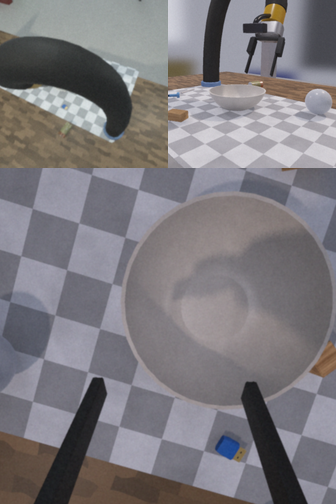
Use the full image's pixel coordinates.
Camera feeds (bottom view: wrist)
more distant: the cube at pixel (327, 361) or the spot at (239, 470) - the spot at (239, 470)
the bowl at pixel (228, 299) depth value - 197 millimeters
lens-to-plug at pixel (229, 448) distance - 205 millimeters
the spot at (173, 242) z-depth - 170 millimeters
